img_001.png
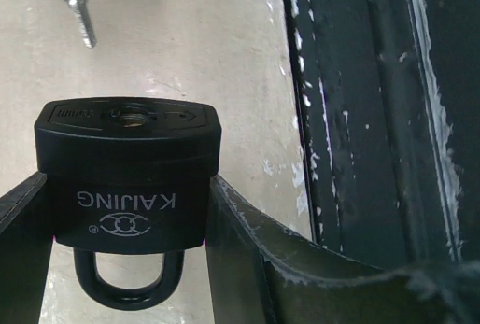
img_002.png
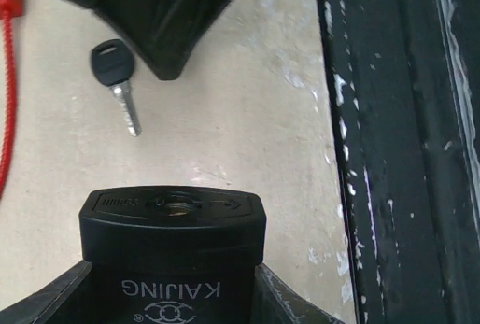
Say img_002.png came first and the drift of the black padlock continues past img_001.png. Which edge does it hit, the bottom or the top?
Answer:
The top
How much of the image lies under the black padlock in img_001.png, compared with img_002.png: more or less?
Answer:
More
